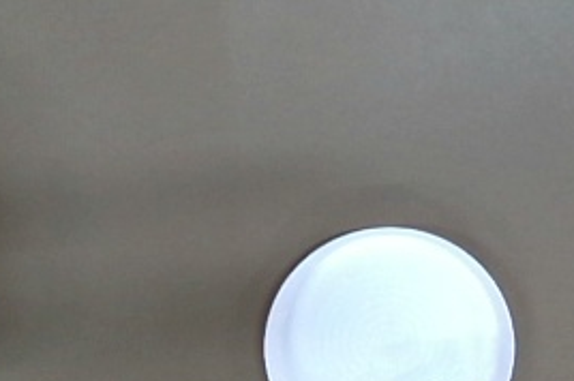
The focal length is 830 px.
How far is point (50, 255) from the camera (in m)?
0.62
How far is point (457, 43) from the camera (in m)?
0.60
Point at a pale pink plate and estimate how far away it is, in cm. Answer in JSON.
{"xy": [350, 322], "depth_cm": 61.7}
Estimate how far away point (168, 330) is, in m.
0.63
